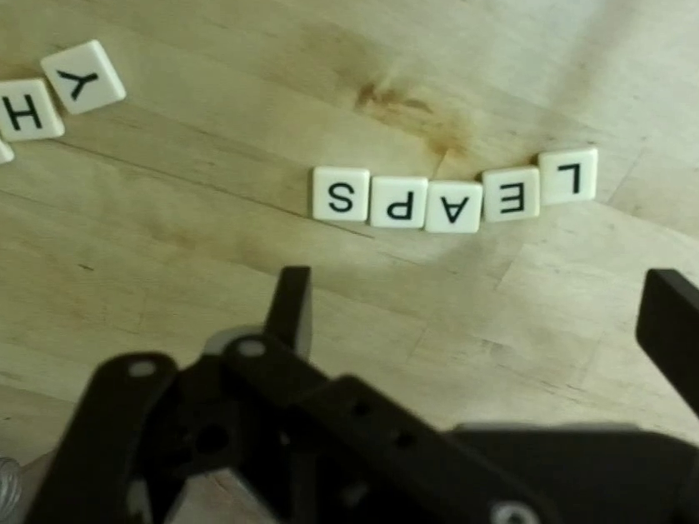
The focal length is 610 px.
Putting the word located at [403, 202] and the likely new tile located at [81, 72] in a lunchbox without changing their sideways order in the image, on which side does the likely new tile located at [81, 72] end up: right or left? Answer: left
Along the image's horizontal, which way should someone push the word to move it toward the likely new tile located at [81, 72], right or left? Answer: left
